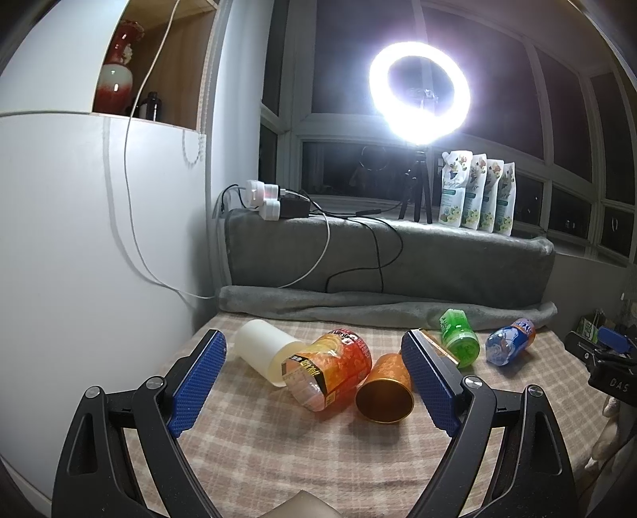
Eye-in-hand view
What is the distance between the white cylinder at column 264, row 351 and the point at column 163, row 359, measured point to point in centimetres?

24.3

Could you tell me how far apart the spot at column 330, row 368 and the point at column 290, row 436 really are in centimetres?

9.6

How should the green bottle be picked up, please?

Please grip it gently around its middle so that the plastic isn't crushed.

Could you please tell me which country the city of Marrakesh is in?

Morocco

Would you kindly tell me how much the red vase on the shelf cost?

I'm sorry, but I can't tell the vase's price from a photo.

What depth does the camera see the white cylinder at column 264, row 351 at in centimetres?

30.0

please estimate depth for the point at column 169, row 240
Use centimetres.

39.7

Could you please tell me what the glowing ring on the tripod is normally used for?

It is normally used to give even lighting for photos or videos.

